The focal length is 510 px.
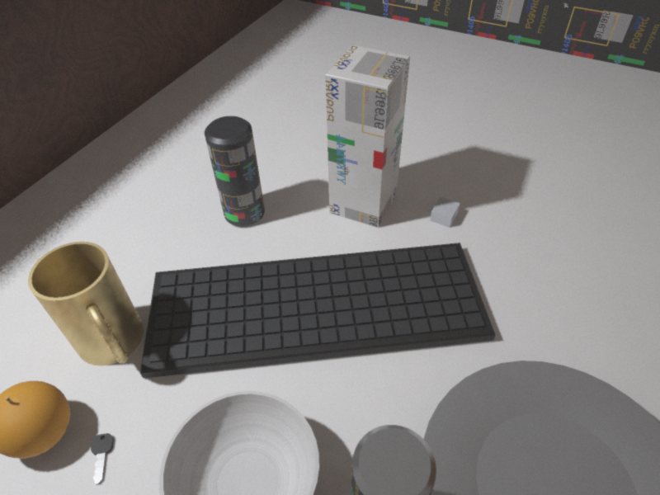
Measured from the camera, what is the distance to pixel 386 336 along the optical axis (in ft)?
1.712

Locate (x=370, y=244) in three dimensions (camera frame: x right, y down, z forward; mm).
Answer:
(50, -4, 630)

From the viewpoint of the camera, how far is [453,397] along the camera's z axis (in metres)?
0.479

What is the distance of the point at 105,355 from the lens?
512mm

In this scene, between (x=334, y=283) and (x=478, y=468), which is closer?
(x=478, y=468)

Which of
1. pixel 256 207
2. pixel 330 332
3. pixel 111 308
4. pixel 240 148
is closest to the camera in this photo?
pixel 111 308

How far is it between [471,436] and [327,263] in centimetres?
23.9

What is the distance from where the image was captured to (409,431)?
33.8 cm

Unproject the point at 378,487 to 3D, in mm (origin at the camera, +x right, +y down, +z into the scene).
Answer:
(29, 146, 313)

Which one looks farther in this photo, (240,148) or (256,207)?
(256,207)

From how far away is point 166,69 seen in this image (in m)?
0.875

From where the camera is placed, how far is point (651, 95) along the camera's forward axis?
2.752ft

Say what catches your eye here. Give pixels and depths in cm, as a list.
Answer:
- block (445,212): 64.1 cm
- key (101,453): 46.1 cm
- keyboard (312,309): 54.6 cm
- box (365,131): 55.2 cm

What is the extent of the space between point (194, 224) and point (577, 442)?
0.487 meters

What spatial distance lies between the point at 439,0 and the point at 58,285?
0.841 meters

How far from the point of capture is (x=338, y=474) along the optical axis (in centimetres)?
44.8

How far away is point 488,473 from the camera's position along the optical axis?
44.2 centimetres

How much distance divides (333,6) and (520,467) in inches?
37.96
